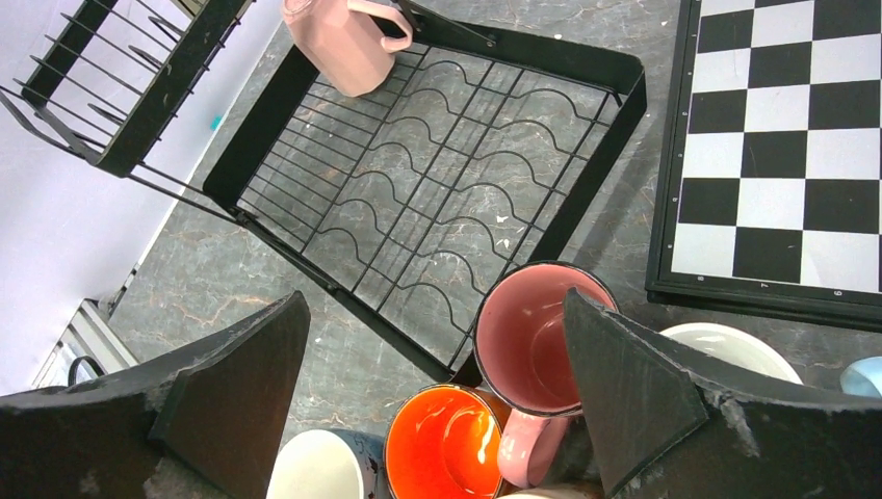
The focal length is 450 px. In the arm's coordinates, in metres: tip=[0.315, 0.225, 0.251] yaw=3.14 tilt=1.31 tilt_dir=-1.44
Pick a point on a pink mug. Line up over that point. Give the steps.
Pink mug: at (522, 356)
Spot straight below the gripper: (554, 369)
Gap right in the picture ≈ -0.013 m
Gap up in the picture ≈ 0.006 m
Picture right, in the arm's axes = (cos(yaw), sin(yaw)) = (cos(3.14), sin(3.14)) = (-1.000, 0.002)
Picture up, in the arm's axes = (-sin(yaw), cos(yaw)) = (-0.002, -1.000)
Move = gap right × picture right + gap up × picture up = -0.013 × (-1.000, 0.002) + 0.006 × (-0.002, -1.000) = (0.013, -0.006) m
Goal = tip + move = (0.315, 0.225) + (0.013, -0.006) = (0.328, 0.219) m
Distance to move = √(0.013² + (-0.006)²) = 0.014 m
Lined up before the move (within 0.02 m)? 0.014 < 0.02, so yes
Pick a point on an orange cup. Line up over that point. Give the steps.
Orange cup: at (445, 431)
Spot straight below the gripper: (554, 369)
Gap right in the picture ≈ -0.090 m
Gap up in the picture ≈ -0.038 m
Picture right, in the arm's axes = (cos(yaw), sin(yaw)) = (cos(3.14), sin(3.14)) = (-1.000, 0.002)
Picture up, in the arm's axes = (-sin(yaw), cos(yaw)) = (-0.002, -1.000)
Move = gap right × picture right + gap up × picture up = -0.090 × (-1.000, 0.002) + (-0.038) × (-0.002, -1.000) = (0.090, 0.038) m
Goal = tip + move = (0.315, 0.225) + (0.090, 0.038) = (0.405, 0.263) m
Distance to move = √(0.090² + 0.038²) = 0.098 m
Lined up before the move (within 0.02 m)? 0.098 ≥ 0.02, so no
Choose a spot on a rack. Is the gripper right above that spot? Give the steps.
Rack: at (417, 186)
Spot straight below the gripper: (554, 369)
Gap right in the picture ≈ -0.122 m
Gap up in the picture ≈ 0.188 m
Picture right, in the arm's axes = (cos(yaw), sin(yaw)) = (cos(3.14), sin(3.14)) = (-1.000, 0.002)
Picture up, in the arm's axes = (-sin(yaw), cos(yaw)) = (-0.002, -1.000)
Move = gap right × picture right + gap up × picture up = -0.122 × (-1.000, 0.002) + 0.188 × (-0.002, -1.000) = (0.122, -0.188) m
Goal = tip + move = (0.315, 0.225) + (0.122, -0.188) = (0.437, 0.037) m
Distance to move = √(0.122² + (-0.188)²) = 0.224 m
Lined up (within 0.02 m)? 0.224 ≥ 0.02, so no
